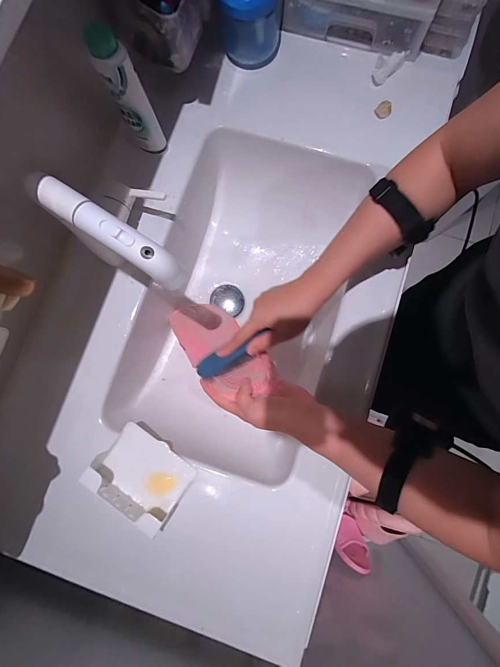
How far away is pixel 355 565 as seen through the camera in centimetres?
71.2

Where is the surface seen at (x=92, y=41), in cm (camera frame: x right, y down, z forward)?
(-17.1, -31.9, 34.5)

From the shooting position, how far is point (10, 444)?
0.457 metres

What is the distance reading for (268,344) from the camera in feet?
1.385

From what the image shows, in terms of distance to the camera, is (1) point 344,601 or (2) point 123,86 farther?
(1) point 344,601

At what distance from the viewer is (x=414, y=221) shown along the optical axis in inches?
13.38

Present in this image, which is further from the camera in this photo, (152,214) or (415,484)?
(152,214)

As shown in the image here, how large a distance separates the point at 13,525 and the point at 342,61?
2.832 feet

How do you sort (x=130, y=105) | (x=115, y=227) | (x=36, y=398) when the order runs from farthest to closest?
(x=36, y=398), (x=130, y=105), (x=115, y=227)

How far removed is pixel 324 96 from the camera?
1.737 ft

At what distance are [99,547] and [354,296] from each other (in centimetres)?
49.9

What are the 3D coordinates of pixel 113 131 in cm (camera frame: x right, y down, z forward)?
(-20.9, -31.2, 49.0)

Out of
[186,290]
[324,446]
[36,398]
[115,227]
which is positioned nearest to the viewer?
[115,227]

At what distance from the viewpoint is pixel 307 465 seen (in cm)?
45.7

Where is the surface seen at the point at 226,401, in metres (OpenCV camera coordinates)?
(-0.031, 0.091, 0.440)

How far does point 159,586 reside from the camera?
44.6 centimetres

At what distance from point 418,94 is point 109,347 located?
25.14 inches

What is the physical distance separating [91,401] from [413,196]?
1.617 feet

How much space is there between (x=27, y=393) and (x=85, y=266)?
0.666ft

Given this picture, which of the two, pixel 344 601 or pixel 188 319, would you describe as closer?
pixel 188 319

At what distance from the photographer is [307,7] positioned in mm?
488

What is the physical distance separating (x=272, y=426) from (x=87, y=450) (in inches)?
10.79

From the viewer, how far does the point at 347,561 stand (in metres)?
0.717
